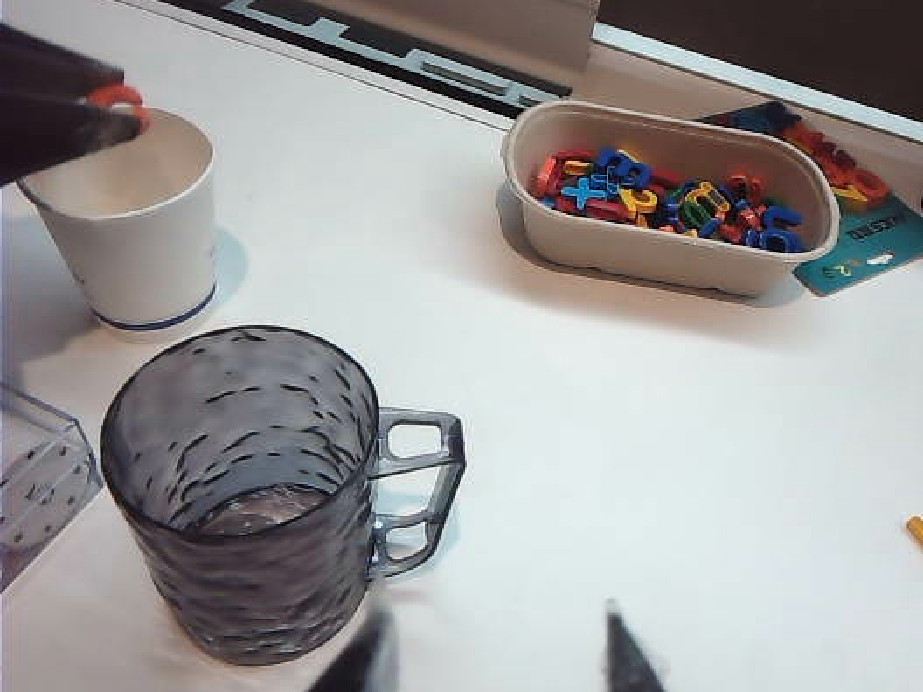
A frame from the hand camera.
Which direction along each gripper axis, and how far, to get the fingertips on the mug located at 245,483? The gripper should go 12.0 cm left, 13.6 cm down and 16.5 cm forward.
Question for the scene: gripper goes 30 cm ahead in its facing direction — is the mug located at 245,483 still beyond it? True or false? false
